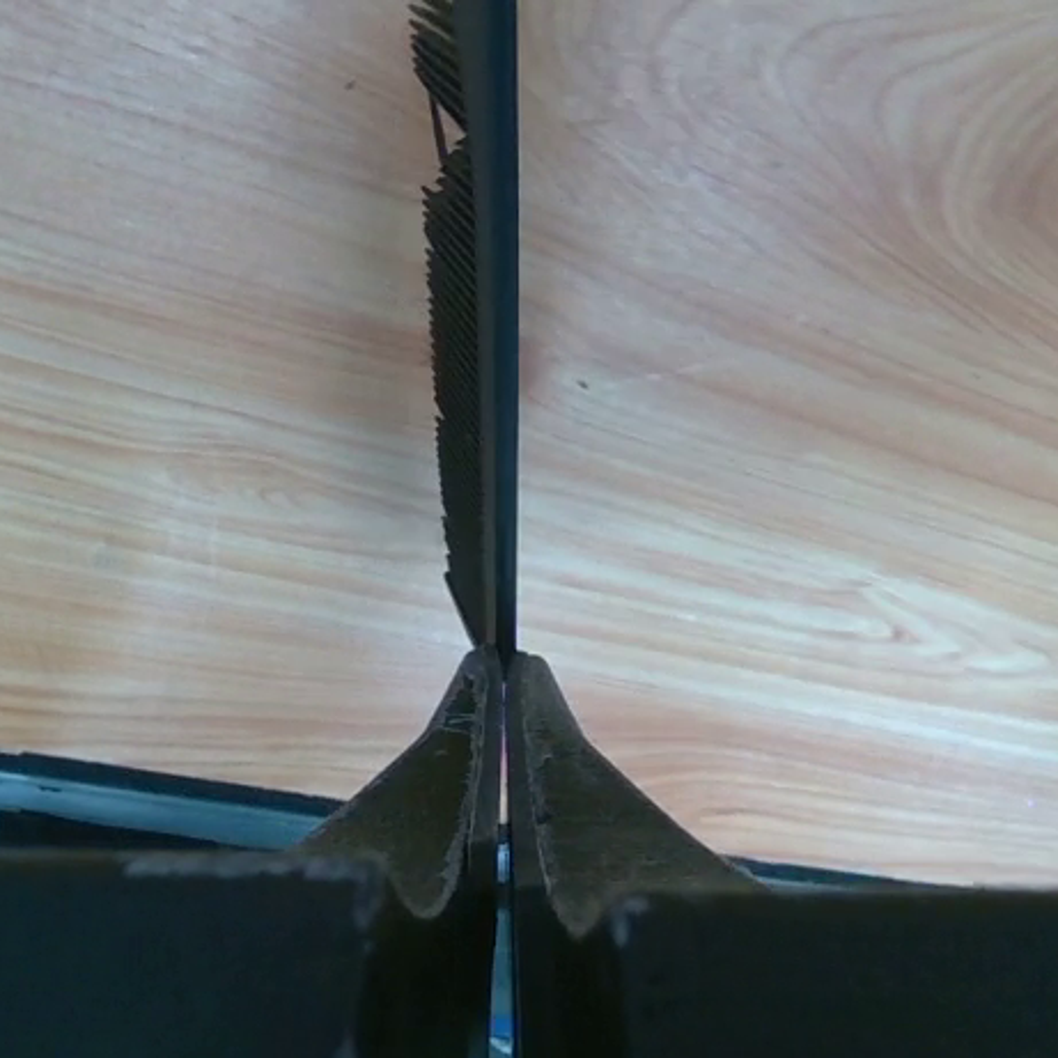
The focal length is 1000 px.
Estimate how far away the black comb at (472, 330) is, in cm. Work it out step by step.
Actual span ≈ 1.2 cm
Edge pixels: (432, 331), (517, 329)
Apparent span = √((517 - 432)² + (331 - 329)²) = 85 px
Depth = focal length · actual span / apparent span = 1000 · 1.2 / 85 = 14.1 cm
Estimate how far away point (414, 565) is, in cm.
17.4
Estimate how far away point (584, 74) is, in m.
0.12
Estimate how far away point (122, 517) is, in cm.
16.3
